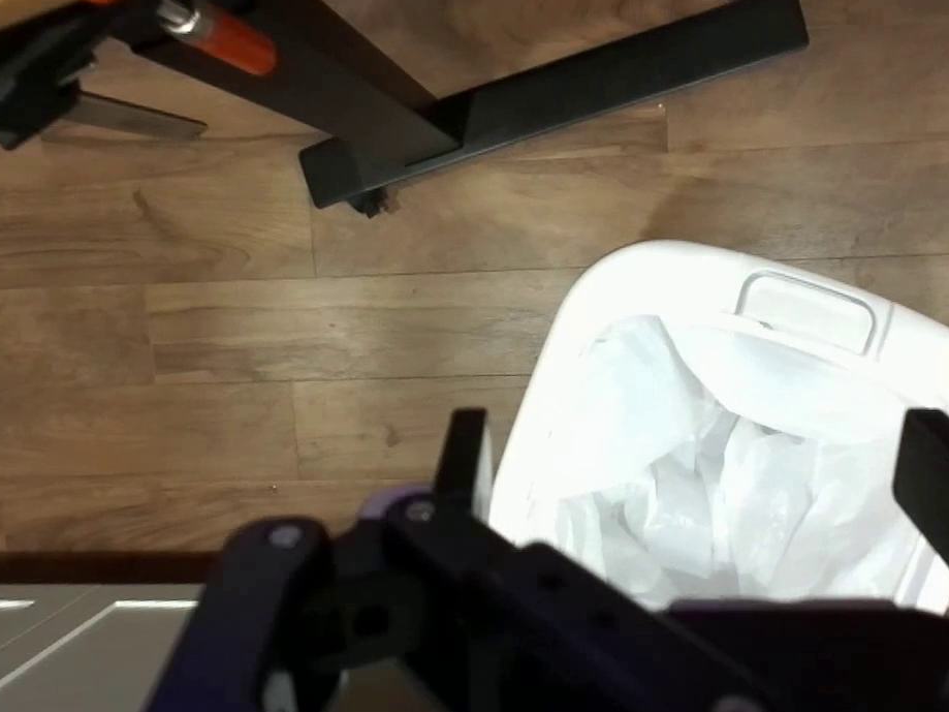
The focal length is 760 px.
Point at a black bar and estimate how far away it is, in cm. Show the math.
Position in the image: (725, 39)
Opposite edges: (543, 65), (563, 125)
Size in the image = sqrt((563 - 543)**2 + (125 - 65)**2) = 63 px
Real size ~ 7.7 cm
Depth = focal length * real size / size in the image = 760 * 7.7 / 63 = 92.9 cm
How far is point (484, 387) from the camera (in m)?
1.10
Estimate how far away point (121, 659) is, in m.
0.85
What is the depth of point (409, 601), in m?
0.11
